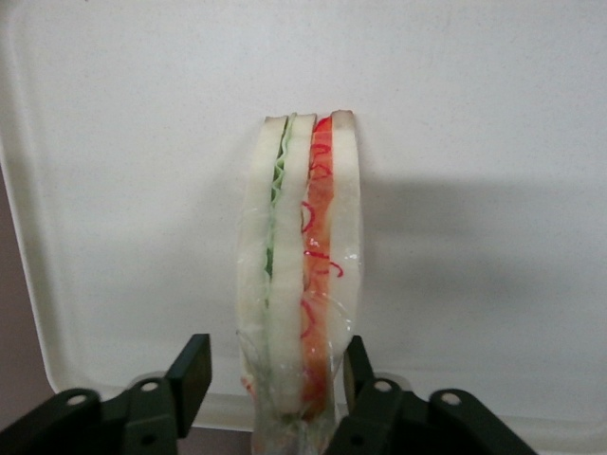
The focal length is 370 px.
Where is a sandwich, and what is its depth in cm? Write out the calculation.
Pixel: (301, 275)
Edges: (236, 281), (359, 284)
Size in the image = √((359 − 236)² + (284 − 281)²) = 123 px
Physical size ≈ 4.9 cm
Depth = focal length × physical size ÷ size in the image = 370 × 4.9 ÷ 123 = 14.7 cm
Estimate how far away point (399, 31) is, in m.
0.177
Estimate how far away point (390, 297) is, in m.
0.218
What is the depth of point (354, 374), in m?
0.124
